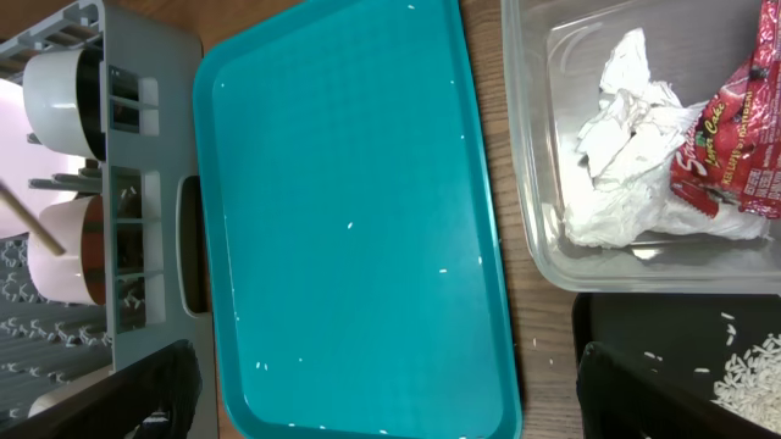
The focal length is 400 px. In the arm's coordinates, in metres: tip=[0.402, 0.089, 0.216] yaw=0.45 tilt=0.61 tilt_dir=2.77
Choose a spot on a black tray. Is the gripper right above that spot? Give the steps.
Black tray: at (660, 323)
Going straight down, the gripper lands at: (515, 266)
Error right in the image ≈ 0.091 m
Error up in the image ≈ -0.032 m
Image right, in the arm's axes = (cos(yaw), sin(yaw)) = (cos(0.45), sin(0.45)) = (0.900, 0.435)
Image up, in the arm's axes = (-sin(yaw), cos(yaw)) = (-0.435, 0.900)
Move = error right * image right + error up * image up = 0.091 * (0.900, 0.435) + (-0.032) * (-0.435, 0.900) = (0.096, 0.011) m
New position = tip + move = (0.402, 0.089) + (0.096, 0.011) = (0.498, 0.100) m
Length of the move = sqrt(0.096^2 + 0.011^2) = 0.097 m
Lined up (within 0.02 m)? 0.097 >= 0.02, so no
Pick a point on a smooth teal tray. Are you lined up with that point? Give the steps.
Smooth teal tray: at (342, 183)
Going straight down, the gripper lands at: (515, 266)
Error right in the image ≈ -0.153 m
Error up in the image ≈ 0.067 m
Image right, in the arm's axes = (cos(yaw), sin(yaw)) = (cos(0.45), sin(0.45)) = (0.900, 0.435)
Image up, in the arm's axes = (-sin(yaw), cos(yaw)) = (-0.435, 0.900)
Move = error right * image right + error up * image up = -0.153 * (0.900, 0.435) + 0.067 * (-0.435, 0.900) = (-0.167, -0.006) m
New position = tip + move = (0.402, 0.089) + (-0.167, -0.006) = (0.235, 0.083) m
Length of the move = sqrt((-0.167)^2 + (-0.006)^2) = 0.167 m
Lined up (within 0.02 m)? 0.167 >= 0.02, so no
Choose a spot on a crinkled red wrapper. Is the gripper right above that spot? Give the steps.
Crinkled red wrapper: at (732, 139)
Going straight down, the gripper lands at: (515, 266)
Error right in the image ≈ 0.116 m
Error up in the image ≈ 0.079 m
Image right, in the arm's axes = (cos(yaw), sin(yaw)) = (cos(0.45), sin(0.45)) = (0.900, 0.435)
Image up, in the arm's axes = (-sin(yaw), cos(yaw)) = (-0.435, 0.900)
Move = error right * image right + error up * image up = 0.116 * (0.900, 0.435) + 0.079 * (-0.435, 0.900) = (0.070, 0.122) m
New position = tip + move = (0.402, 0.089) + (0.070, 0.122) = (0.472, 0.211) m
Length of the move = sqrt(0.070^2 + 0.122^2) = 0.141 m
Lined up (within 0.02 m)? 0.141 >= 0.02, so no
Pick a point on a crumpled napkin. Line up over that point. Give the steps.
Crumpled napkin: at (629, 145)
Going straight down, the gripper lands at: (515, 266)
Error right in the image ≈ 0.067 m
Error up in the image ≈ 0.076 m
Image right, in the arm's axes = (cos(yaw), sin(yaw)) = (cos(0.45), sin(0.45)) = (0.900, 0.435)
Image up, in the arm's axes = (-sin(yaw), cos(yaw)) = (-0.435, 0.900)
Move = error right * image right + error up * image up = 0.067 * (0.900, 0.435) + 0.076 * (-0.435, 0.900) = (0.027, 0.098) m
New position = tip + move = (0.402, 0.089) + (0.027, 0.098) = (0.429, 0.187) m
Length of the move = sqrt(0.027^2 + 0.098^2) = 0.102 m
Lined up to begin with (within 0.02 m)? 0.102 >= 0.02, so no
